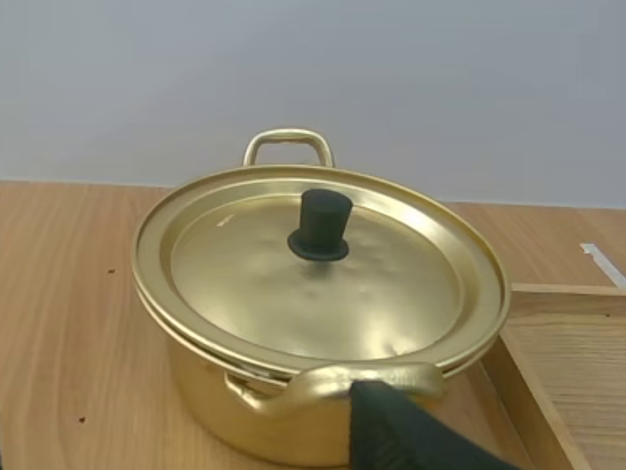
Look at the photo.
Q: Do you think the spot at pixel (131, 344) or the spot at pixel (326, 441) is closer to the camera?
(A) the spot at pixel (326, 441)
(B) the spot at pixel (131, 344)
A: (A) the spot at pixel (326, 441)
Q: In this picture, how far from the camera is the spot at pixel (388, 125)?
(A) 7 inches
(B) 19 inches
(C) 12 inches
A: (B) 19 inches
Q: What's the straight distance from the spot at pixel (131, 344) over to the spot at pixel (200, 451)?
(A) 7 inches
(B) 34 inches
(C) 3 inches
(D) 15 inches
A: (C) 3 inches
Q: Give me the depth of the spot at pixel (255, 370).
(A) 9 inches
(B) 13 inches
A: (A) 9 inches
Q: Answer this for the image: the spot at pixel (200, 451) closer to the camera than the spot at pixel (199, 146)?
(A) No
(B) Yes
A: (B) Yes
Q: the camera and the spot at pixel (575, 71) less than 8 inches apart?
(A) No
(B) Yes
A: (A) No
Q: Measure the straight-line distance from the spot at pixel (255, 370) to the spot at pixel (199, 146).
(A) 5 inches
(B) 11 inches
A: (B) 11 inches
